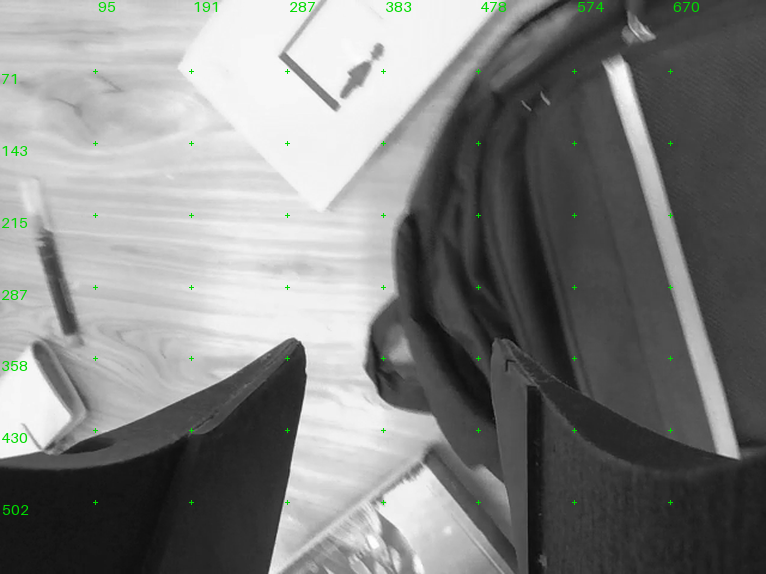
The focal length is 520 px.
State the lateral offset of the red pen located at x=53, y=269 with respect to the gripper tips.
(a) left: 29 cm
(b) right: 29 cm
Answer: (a) left: 29 cm
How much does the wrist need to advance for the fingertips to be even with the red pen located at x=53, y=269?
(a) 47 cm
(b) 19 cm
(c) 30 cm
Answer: (b) 19 cm
